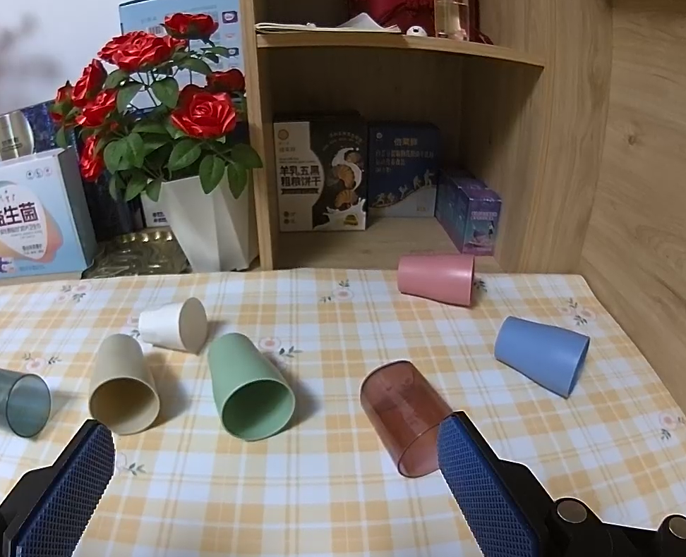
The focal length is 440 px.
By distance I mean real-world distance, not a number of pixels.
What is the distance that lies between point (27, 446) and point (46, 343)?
0.641ft

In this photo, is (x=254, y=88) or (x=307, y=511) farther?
(x=254, y=88)

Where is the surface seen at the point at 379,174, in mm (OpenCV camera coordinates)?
(79, -215, 890)

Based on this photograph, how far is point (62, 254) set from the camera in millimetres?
706

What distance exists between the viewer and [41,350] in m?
0.481

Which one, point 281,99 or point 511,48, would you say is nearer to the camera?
point 511,48

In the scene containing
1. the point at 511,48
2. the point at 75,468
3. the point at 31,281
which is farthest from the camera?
the point at 31,281

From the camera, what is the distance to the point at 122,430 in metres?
0.379

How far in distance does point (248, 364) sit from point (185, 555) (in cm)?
18.2

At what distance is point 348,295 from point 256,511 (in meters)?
0.357

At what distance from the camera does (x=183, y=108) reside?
49.2 centimetres

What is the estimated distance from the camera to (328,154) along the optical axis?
0.796 meters

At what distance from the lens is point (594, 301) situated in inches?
25.07

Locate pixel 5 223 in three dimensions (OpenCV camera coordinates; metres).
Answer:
(-0.640, -0.120, 0.653)

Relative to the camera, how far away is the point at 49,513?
0.207ft

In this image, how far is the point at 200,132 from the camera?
0.491m

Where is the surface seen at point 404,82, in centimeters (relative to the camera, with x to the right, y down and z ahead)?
(14.3, -41.7, 86.5)

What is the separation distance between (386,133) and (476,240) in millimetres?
277

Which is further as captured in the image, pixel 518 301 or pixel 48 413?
pixel 518 301

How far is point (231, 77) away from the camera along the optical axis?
60.2 cm

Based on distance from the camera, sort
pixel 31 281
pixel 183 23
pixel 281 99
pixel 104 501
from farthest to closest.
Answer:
pixel 281 99 > pixel 31 281 > pixel 183 23 > pixel 104 501

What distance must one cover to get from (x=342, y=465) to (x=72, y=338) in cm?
40.5

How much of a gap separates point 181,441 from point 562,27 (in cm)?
73.1
